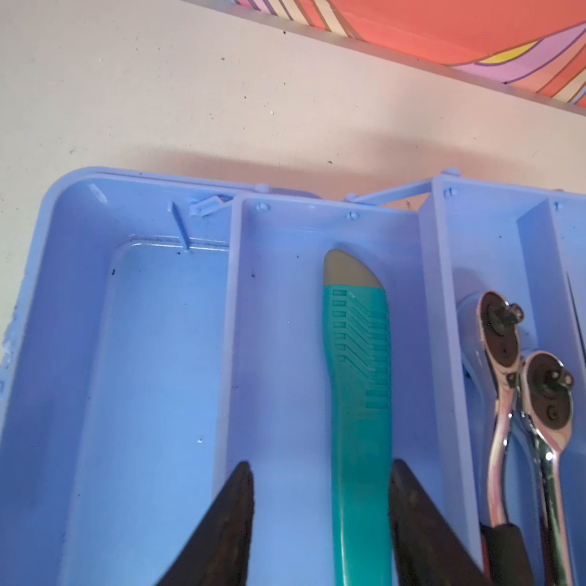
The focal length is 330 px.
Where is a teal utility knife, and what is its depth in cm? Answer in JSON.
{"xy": [355, 296], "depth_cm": 16.4}
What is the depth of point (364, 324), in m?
0.162
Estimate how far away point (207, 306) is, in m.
0.234
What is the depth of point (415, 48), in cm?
35.3
